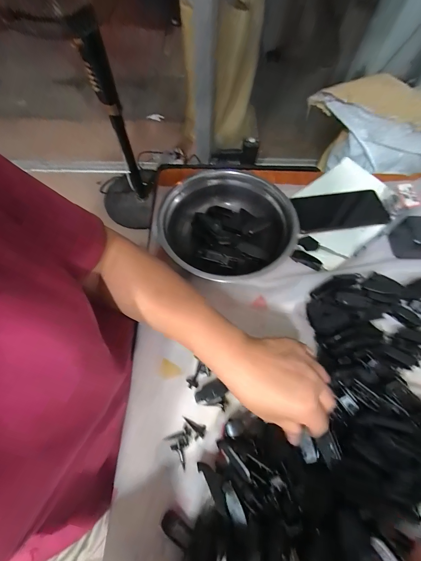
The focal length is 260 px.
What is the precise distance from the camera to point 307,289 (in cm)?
38.2

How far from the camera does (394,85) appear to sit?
0.802 metres

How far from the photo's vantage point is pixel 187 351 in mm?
332

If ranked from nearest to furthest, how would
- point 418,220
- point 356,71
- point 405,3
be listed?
point 418,220 → point 405,3 → point 356,71

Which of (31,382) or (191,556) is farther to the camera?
(191,556)

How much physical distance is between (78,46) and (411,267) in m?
0.913

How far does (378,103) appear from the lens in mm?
849

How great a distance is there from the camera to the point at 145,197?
1.150 m

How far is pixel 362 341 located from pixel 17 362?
34.8 centimetres

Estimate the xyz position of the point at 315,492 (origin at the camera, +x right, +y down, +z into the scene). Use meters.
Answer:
(0.104, 0.208, 0.251)

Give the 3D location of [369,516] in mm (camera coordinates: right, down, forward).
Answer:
(158, 235, 253)

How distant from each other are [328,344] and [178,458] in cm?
23.0

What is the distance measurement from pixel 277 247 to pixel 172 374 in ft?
0.753

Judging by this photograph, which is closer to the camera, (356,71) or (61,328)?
(61,328)

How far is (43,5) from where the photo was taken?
60.7 centimetres

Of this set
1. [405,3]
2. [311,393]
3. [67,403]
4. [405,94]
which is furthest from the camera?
[405,94]

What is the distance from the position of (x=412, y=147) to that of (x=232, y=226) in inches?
33.49

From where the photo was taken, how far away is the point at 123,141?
90.0 centimetres

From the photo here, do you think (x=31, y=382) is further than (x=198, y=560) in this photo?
No

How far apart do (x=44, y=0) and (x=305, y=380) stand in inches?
37.62

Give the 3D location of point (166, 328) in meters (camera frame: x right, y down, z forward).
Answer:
(-0.046, 0.050, 0.265)

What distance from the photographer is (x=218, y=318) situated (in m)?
0.257

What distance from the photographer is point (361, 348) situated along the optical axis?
30.7 cm
